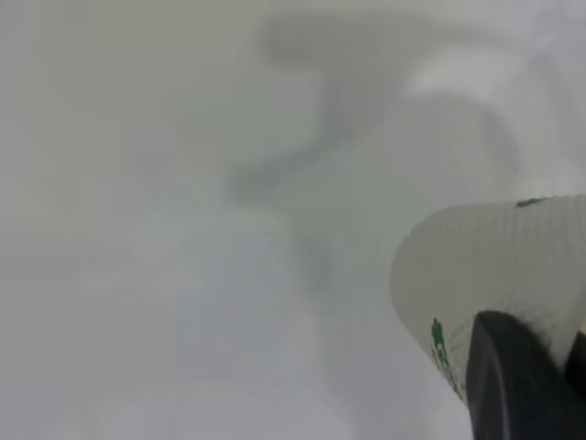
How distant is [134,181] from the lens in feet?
1.206

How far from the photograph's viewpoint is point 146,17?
13.56 inches

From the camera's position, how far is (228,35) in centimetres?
34.1

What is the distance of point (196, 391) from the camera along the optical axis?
1.297 feet

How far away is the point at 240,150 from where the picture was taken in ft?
1.166

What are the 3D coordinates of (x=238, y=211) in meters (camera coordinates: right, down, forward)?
(-0.040, -0.010, 0.364)

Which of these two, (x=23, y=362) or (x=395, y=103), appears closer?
(x=395, y=103)

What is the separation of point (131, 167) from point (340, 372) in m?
0.195

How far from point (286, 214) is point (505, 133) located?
0.142 m

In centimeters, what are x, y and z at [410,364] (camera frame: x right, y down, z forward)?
(7.4, 9.2, 37.5)

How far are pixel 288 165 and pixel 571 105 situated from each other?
0.169m

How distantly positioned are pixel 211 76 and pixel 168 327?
17.1cm

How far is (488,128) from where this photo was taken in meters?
0.335

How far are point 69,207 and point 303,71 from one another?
180mm

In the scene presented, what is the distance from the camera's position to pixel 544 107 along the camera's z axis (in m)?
0.329

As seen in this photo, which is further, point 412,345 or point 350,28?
point 412,345

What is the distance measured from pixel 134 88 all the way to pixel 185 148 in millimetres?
48

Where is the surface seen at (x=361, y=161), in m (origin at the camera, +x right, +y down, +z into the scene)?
(0.039, -0.040, 0.349)

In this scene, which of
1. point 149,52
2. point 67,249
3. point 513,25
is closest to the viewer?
point 513,25

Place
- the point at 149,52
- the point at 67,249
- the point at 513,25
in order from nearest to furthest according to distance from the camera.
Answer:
the point at 513,25 → the point at 149,52 → the point at 67,249

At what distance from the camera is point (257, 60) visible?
1.124 ft

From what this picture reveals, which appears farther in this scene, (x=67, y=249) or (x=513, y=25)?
(x=67, y=249)

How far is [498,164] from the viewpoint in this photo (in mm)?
339
